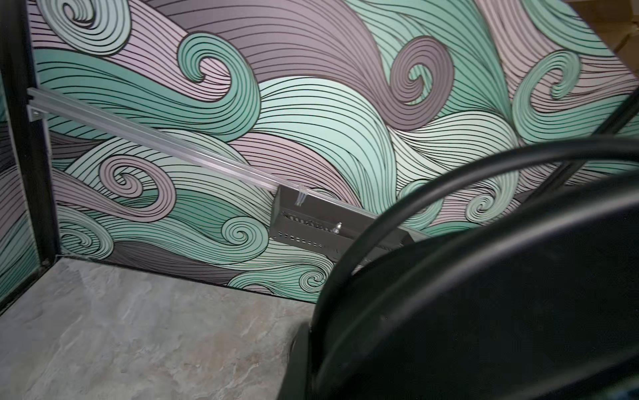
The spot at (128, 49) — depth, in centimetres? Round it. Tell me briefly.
The depth of the spot at (128, 49) is 41 centimetres.
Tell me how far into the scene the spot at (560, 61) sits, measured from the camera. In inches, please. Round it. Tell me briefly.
The spot at (560, 61) is at a depth of 20 inches.
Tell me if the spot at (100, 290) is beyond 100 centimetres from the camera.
No
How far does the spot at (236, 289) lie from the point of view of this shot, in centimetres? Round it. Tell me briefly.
The z-distance from the camera to the spot at (236, 289) is 72 centimetres.
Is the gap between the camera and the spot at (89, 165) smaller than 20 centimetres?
No
